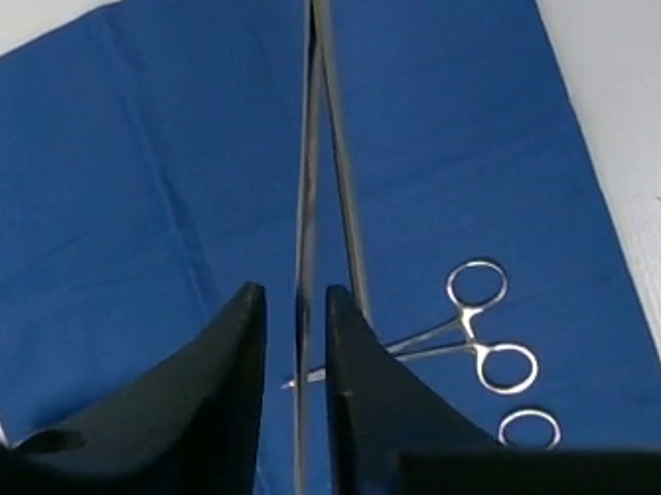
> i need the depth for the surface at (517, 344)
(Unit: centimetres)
37.1
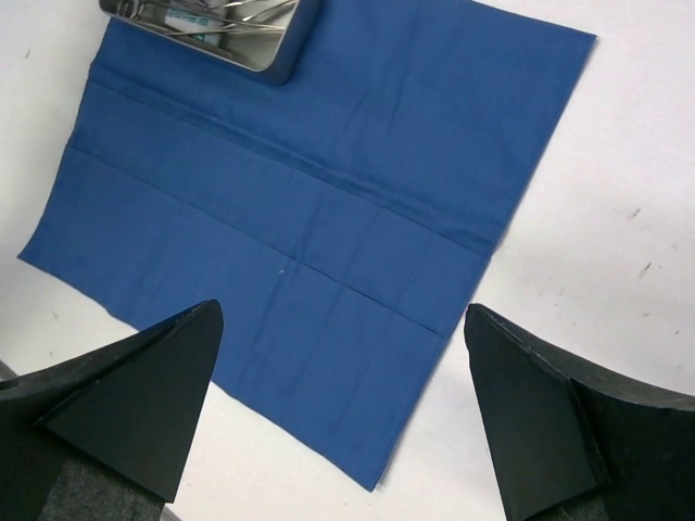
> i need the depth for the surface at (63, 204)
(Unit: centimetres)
43.0
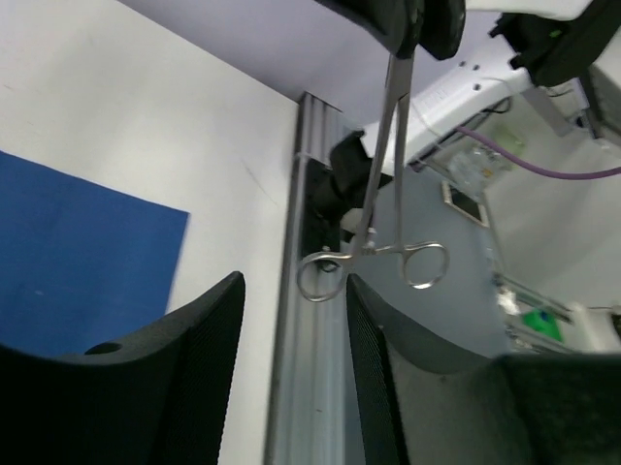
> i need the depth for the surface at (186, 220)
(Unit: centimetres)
47.7
